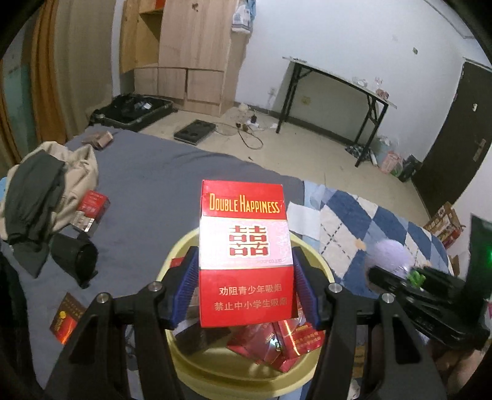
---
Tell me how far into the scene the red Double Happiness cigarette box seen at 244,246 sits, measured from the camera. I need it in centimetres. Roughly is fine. The red Double Happiness cigarette box seen at 244,246 has a depth from the camera of 10 centimeters.
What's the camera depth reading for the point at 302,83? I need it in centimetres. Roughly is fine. The distance from the camera to the point at 302,83 is 158 centimeters.
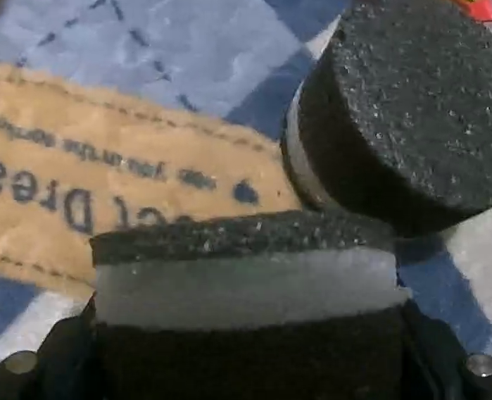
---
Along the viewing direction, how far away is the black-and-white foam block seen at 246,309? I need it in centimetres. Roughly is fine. The estimated depth of the black-and-white foam block seen at 246,309 from the camera is 8 centimeters.
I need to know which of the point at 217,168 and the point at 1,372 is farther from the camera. For the point at 217,168 versus the point at 1,372, the deeper object is the point at 217,168.
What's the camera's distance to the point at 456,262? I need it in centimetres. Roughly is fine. As far as I can tell, the point at 456,262 is 14 centimeters from the camera.
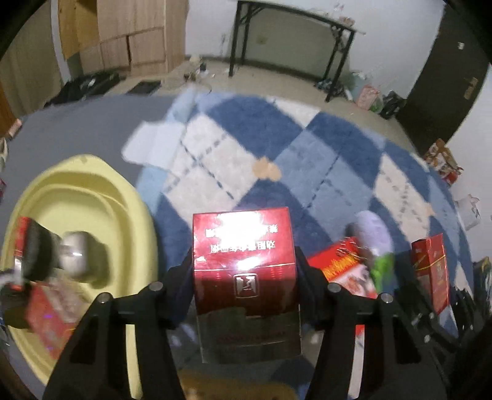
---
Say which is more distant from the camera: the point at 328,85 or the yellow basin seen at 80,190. Measured from the camera, the farther of the point at 328,85 and the yellow basin seen at 80,190 is the point at 328,85.
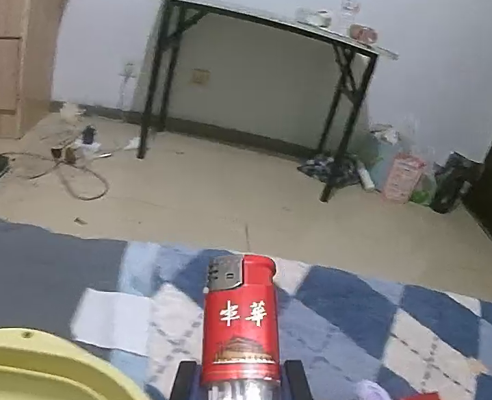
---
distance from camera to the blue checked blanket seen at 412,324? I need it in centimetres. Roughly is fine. The blue checked blanket seen at 412,324 sits 49 centimeters from the camera.
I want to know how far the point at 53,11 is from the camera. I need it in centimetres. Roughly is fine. Looking through the camera, the point at 53,11 is about 170 centimeters away.
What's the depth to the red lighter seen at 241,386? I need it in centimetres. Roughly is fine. The distance between the lens and the red lighter seen at 241,386 is 10 centimeters.
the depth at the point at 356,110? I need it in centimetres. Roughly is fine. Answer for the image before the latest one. Seen from the camera, the point at 356,110 lies at a depth of 136 centimeters.
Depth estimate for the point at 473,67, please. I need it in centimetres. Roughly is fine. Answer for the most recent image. The point at 473,67 has a depth from the camera of 200 centimeters.
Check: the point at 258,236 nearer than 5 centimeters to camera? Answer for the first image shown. no
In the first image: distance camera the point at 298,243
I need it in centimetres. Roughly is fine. Looking through the camera, the point at 298,243 is about 30 centimeters away.
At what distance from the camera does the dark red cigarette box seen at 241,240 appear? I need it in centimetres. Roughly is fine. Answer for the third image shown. The camera sees the dark red cigarette box seen at 241,240 at a depth of 10 centimeters.
